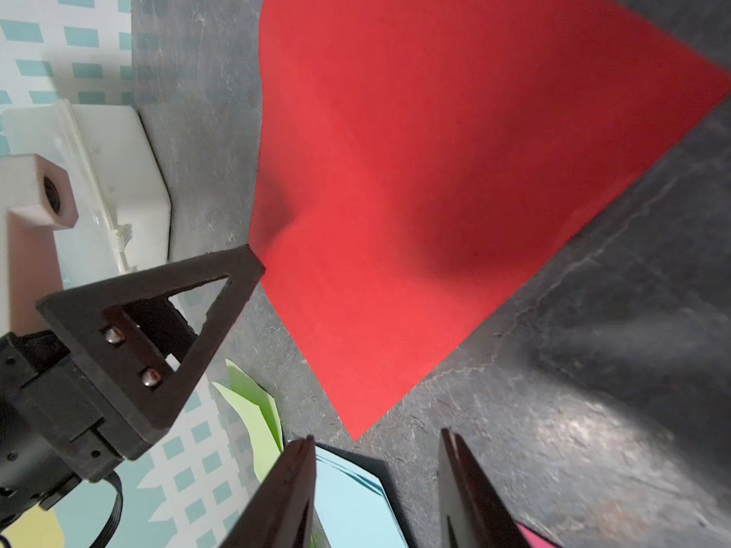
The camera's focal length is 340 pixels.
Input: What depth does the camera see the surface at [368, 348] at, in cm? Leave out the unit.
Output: 16.5
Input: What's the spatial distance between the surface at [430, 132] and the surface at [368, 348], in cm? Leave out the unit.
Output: 9.8
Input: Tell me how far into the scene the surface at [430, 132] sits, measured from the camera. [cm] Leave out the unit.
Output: 10.3
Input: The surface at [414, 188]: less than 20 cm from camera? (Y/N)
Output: Y
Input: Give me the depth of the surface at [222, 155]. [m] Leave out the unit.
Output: 0.249
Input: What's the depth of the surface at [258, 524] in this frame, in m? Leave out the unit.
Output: 0.065
